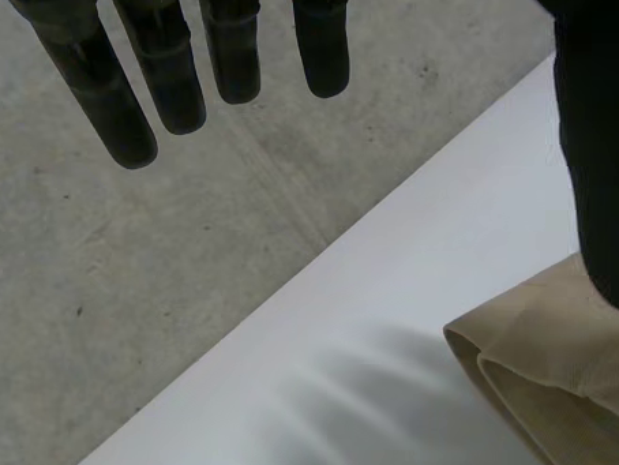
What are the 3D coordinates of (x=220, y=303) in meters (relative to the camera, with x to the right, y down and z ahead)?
(-0.083, 0.067, 0.501)

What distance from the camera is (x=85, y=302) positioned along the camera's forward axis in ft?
1.514

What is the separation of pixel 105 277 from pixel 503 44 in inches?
19.71

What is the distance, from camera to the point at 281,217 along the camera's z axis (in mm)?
524

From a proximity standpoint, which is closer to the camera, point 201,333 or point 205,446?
point 205,446

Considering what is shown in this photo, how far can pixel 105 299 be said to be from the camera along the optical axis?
18.40 inches

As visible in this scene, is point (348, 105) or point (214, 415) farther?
point (348, 105)

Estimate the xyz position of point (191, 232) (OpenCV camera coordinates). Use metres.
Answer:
(-0.107, 0.000, 0.494)

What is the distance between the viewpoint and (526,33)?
63.2cm

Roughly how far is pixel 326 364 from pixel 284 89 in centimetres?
29.0

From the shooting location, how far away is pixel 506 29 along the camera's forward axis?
0.622 meters

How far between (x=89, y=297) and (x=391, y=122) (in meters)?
0.342

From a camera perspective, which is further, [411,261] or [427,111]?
[427,111]

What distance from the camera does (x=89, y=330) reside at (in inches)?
18.18

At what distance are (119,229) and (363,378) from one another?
269 millimetres

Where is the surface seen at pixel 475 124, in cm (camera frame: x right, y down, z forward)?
(18.0, -11.7, 58.0)

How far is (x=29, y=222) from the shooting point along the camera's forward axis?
449 millimetres

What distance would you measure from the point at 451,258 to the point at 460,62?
31.5 centimetres

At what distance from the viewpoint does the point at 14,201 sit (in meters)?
0.446

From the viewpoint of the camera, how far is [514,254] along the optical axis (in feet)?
1.093

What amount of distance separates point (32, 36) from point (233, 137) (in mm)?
183
